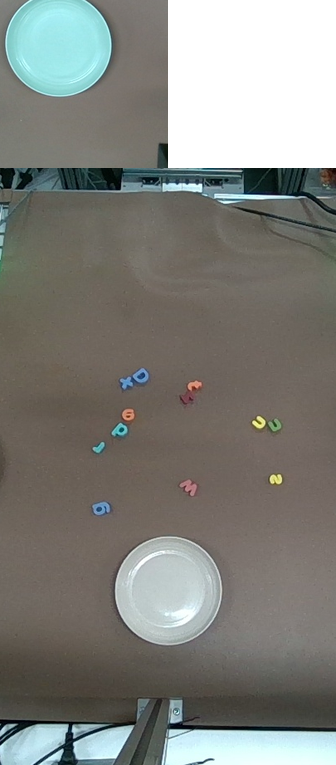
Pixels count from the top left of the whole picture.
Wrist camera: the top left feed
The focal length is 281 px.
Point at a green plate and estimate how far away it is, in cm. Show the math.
Location: (58, 44)
Endpoints: (5, 45), (111, 45)
Span in pixels = 111 - 5 = 106 px
Physical span: about 20.1 cm
Depth = focal length * physical span / span in pixels = 281 * 20.1 / 106 = 53.3 cm
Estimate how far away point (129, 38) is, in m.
0.55
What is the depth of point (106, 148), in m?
0.59
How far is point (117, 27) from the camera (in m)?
0.55
